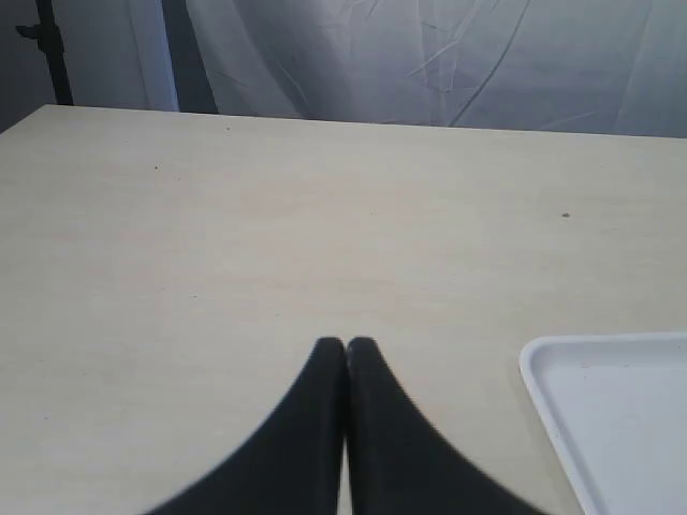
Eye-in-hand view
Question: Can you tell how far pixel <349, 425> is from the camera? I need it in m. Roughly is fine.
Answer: Around 0.09 meters

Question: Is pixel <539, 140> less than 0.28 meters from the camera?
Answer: No

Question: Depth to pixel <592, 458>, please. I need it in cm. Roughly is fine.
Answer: Around 26 centimeters

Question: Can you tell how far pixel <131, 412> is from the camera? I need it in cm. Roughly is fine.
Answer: Around 28 centimeters

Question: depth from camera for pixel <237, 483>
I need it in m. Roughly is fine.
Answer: Around 0.06 meters

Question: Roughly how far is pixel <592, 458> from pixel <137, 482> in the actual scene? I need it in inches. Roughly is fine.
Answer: Around 9 inches

